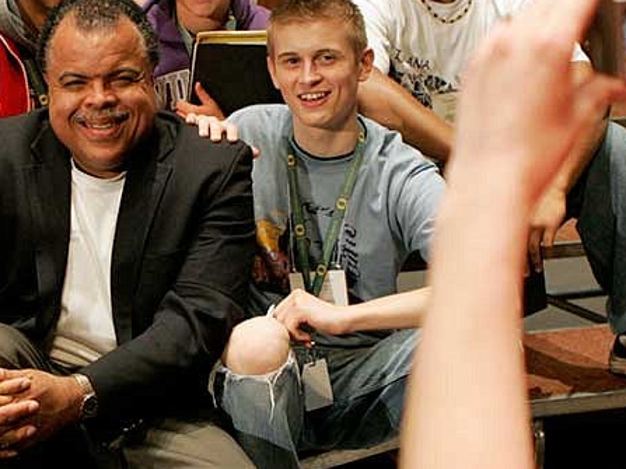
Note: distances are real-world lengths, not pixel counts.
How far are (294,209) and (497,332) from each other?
2.36 meters

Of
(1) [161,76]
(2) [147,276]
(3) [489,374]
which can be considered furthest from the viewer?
(1) [161,76]

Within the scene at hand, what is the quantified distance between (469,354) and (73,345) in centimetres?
217

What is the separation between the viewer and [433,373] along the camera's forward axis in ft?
1.66

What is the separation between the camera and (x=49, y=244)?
258cm

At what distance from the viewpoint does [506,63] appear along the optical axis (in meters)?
0.52

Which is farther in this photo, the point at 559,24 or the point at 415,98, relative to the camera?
the point at 415,98

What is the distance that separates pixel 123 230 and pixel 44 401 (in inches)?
14.5

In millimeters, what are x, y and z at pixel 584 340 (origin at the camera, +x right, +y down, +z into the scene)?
(624, 244, 3412)

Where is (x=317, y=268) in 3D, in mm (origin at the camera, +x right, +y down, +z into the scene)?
(7, 65, 2844)

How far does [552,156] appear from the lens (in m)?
0.52

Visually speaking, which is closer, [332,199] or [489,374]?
[489,374]

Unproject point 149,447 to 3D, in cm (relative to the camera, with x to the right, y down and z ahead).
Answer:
(-28, 36, 248)

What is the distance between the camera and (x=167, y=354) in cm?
248

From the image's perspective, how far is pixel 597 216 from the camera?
3147 millimetres

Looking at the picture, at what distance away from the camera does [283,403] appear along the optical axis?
8.34ft

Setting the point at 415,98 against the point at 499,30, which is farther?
the point at 415,98

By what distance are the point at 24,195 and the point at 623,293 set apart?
1331mm

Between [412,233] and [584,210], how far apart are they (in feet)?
1.72

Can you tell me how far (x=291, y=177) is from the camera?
2.87 m

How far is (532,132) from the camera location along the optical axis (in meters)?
0.52

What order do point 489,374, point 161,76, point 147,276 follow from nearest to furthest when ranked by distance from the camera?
point 489,374, point 147,276, point 161,76

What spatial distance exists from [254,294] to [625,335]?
87cm
